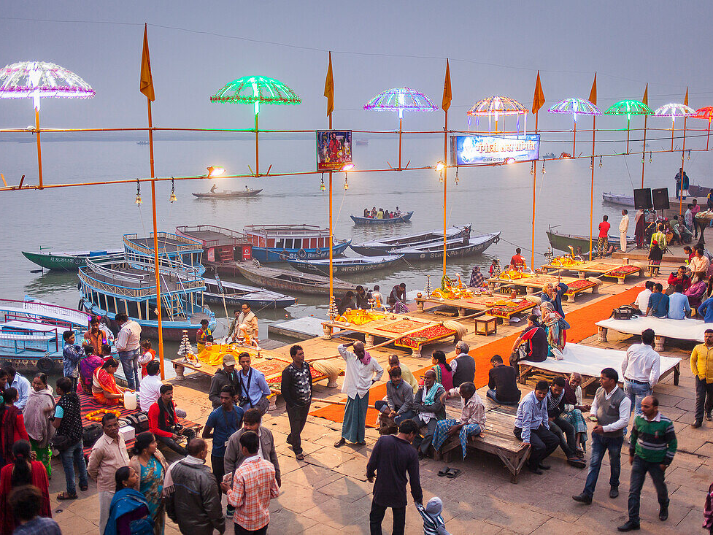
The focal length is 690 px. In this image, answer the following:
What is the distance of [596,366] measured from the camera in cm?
1188

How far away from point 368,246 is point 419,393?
40.9 m

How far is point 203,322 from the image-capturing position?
49.5ft

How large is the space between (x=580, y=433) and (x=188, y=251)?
27616 mm

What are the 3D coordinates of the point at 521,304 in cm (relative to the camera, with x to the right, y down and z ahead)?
(426, 96, 1800)

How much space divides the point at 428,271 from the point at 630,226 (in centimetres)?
2740

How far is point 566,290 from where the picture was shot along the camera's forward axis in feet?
58.6

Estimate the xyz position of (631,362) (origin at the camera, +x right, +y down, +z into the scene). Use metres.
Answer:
(3.79, 1.31, 9.66)

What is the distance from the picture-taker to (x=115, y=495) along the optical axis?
5.62m

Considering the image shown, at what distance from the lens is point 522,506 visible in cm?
780

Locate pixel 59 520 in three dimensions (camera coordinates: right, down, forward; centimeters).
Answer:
(-323, 276, 747)

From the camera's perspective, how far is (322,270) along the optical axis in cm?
4262

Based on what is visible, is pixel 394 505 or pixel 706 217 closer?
pixel 394 505

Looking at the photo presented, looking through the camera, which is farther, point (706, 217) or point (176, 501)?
point (706, 217)

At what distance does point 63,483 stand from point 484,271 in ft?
128

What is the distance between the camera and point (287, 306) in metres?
33.9

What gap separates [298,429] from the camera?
9031 millimetres

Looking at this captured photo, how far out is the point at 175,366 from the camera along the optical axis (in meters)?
13.0

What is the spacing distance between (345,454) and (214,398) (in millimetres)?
2153

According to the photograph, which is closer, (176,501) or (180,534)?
(176,501)

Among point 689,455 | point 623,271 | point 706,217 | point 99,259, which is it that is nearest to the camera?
point 689,455

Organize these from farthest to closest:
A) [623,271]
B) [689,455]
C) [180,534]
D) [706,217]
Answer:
[706,217] → [623,271] → [689,455] → [180,534]

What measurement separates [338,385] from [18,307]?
795 inches
